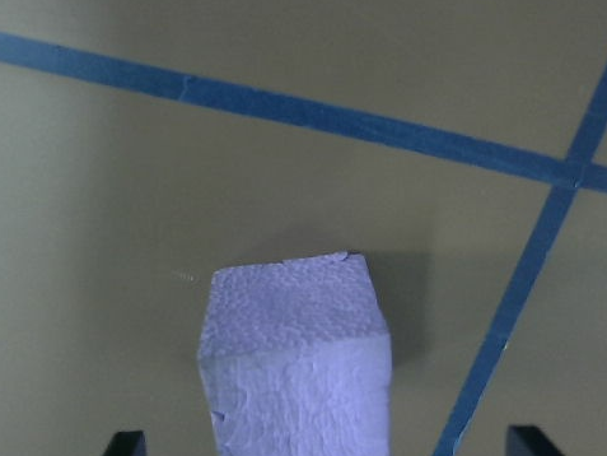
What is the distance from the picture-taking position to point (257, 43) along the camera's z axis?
0.189m

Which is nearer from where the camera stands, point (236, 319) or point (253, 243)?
point (236, 319)

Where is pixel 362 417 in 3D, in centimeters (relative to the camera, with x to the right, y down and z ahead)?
(1.8, 5.7, 18.0)

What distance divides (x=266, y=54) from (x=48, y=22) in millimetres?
70

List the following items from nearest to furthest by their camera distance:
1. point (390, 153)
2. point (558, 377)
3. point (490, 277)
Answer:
point (390, 153) → point (490, 277) → point (558, 377)

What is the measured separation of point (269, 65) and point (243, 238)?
0.209 ft

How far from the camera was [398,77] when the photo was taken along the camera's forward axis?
0.195 metres

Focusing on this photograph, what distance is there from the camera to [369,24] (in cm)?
18.8

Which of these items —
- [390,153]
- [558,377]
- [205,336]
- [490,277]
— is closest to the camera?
[205,336]

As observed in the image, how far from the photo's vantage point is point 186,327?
9.19 inches

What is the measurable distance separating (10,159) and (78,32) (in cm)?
5.2

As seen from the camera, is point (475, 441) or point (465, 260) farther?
point (475, 441)

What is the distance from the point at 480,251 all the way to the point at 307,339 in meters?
0.085

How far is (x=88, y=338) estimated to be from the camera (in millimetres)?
234

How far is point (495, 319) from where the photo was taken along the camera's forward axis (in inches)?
9.30

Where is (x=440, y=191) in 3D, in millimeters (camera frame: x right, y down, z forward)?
(49, -13, 213)

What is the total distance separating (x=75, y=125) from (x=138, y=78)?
0.028 meters

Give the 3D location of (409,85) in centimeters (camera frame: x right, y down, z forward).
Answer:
(3.5, -4.7, 19.7)

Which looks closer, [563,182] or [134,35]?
[134,35]

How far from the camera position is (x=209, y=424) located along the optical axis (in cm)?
25.5

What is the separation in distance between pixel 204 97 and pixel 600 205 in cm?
14.6

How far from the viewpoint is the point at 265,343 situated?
175mm

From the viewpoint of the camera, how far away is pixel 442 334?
23.8 centimetres
